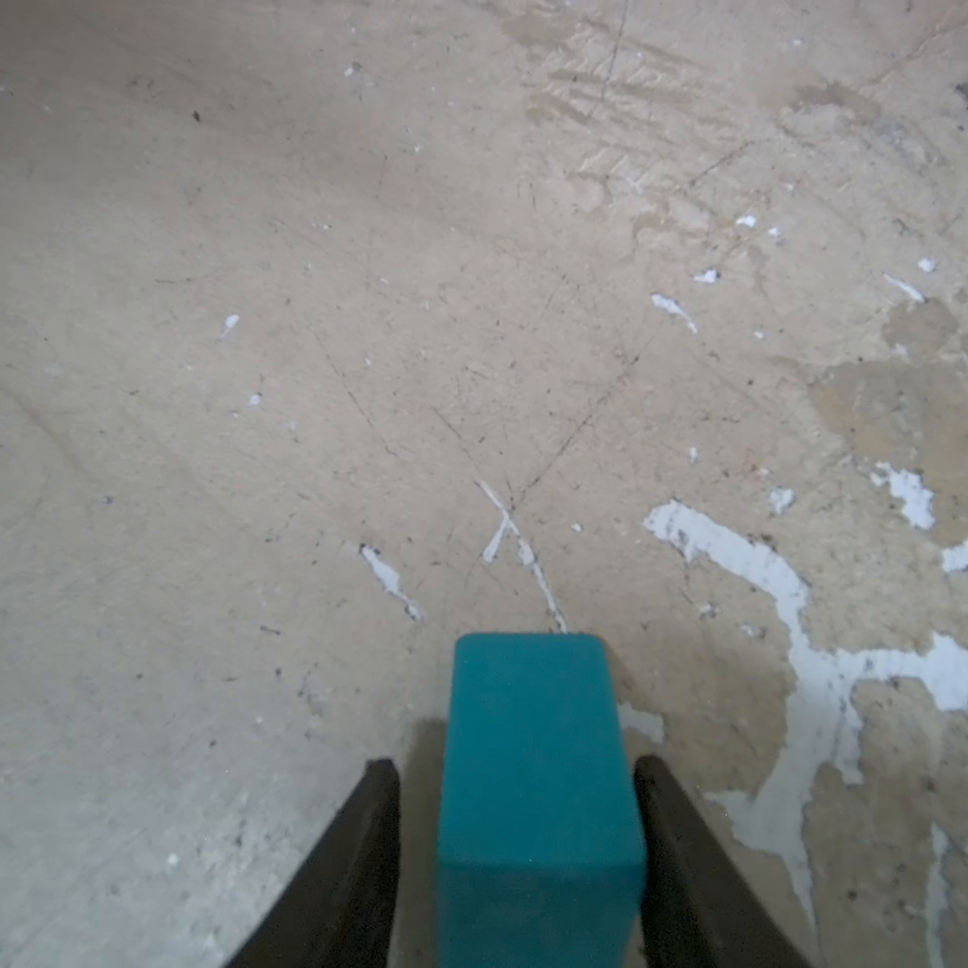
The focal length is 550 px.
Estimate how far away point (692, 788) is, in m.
0.104
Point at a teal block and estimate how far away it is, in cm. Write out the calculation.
Location: (543, 855)
Opposite edges: (441, 801), (636, 801)
Span in the image = 636 − 441 = 195 px
Actual span ≈ 2.8 cm
Depth = focal length × actual span / span in the image = 550 × 2.8 / 195 = 7.9 cm
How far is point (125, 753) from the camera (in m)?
0.103
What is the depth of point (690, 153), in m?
0.145
